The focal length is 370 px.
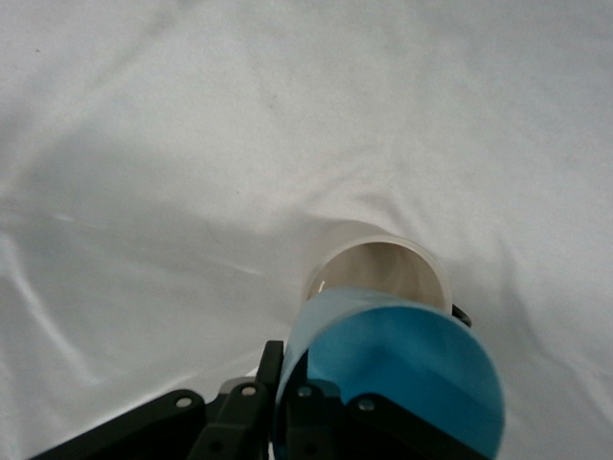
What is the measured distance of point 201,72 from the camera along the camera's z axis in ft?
0.913

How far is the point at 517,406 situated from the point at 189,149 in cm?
36.6

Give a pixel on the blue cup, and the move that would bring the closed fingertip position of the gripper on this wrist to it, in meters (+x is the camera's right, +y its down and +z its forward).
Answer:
[402, 374], offset (0.059, 0.011, 0.029)

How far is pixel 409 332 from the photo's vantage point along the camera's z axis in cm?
19.5

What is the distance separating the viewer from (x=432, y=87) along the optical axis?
0.287 m

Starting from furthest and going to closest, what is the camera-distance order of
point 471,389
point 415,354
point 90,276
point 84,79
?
point 90,276
point 84,79
point 415,354
point 471,389

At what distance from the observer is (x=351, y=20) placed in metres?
0.276

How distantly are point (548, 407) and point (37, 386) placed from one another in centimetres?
45.5

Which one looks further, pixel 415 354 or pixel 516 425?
pixel 516 425

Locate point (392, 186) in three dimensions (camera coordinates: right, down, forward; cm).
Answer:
(6.7, -3.8, 29.9)

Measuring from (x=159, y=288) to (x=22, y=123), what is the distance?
0.532ft

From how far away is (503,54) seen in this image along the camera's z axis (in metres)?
0.284

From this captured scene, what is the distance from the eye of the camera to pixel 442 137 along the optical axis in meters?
0.294

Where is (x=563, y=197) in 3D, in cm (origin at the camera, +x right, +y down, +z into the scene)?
(21.1, -3.0, 30.5)

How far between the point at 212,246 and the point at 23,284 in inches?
6.21

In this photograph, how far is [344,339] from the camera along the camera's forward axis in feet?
0.668

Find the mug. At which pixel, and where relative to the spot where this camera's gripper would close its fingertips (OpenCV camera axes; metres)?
(378, 268), offset (0.067, -0.034, 0.141)

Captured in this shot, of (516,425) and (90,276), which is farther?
(516,425)

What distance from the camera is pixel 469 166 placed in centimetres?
29.8
